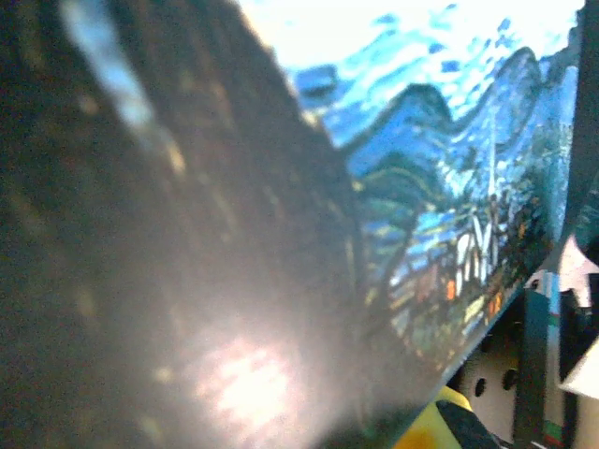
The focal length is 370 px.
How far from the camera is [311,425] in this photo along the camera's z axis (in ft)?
0.139

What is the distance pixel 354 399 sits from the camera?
0.048 metres

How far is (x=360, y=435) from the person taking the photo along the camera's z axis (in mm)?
50

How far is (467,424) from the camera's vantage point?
0.181 ft

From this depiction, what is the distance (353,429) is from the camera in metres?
0.048

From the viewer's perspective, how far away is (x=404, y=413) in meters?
0.057

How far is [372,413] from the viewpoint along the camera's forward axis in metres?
0.051

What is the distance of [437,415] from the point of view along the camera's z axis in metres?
0.057

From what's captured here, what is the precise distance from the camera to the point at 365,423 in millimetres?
50
